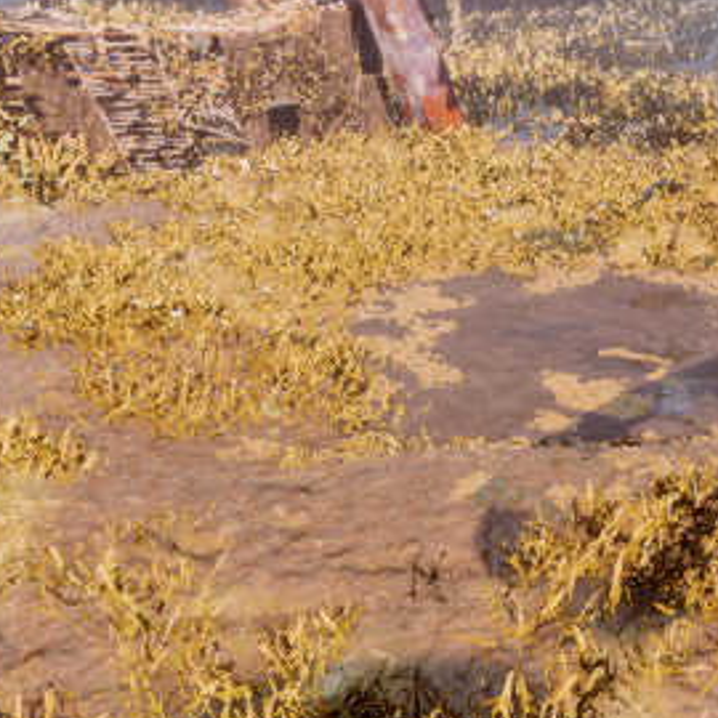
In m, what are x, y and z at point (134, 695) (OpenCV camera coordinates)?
(-1.34, 2.09, 5.44)

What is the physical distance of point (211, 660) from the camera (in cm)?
565

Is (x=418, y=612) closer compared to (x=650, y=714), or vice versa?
(x=650, y=714)

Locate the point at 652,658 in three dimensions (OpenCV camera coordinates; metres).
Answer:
(1.92, 1.97, 5.16)

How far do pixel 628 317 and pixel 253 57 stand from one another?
51.9ft

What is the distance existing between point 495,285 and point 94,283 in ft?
21.0

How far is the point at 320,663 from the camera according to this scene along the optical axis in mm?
5614

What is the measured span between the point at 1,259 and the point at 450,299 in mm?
7388

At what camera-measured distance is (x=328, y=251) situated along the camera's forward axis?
54.7 feet

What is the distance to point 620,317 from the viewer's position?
532 inches

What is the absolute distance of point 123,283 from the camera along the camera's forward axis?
14508 millimetres

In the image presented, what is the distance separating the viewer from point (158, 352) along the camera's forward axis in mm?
11493

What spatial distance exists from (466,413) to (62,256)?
8.50 metres

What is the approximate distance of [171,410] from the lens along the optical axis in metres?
10.5

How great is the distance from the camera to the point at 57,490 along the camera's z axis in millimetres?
7989

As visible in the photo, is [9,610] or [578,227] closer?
[9,610]

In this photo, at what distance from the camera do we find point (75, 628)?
6.45m

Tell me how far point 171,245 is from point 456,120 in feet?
37.5

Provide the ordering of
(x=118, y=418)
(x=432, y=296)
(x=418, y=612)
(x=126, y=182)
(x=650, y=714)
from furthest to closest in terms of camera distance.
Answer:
(x=126, y=182) → (x=432, y=296) → (x=118, y=418) → (x=418, y=612) → (x=650, y=714)

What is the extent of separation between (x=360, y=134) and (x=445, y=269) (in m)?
12.7

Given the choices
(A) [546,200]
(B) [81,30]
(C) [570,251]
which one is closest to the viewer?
(C) [570,251]

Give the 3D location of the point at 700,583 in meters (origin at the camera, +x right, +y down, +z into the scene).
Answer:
(2.50, 1.64, 5.76)
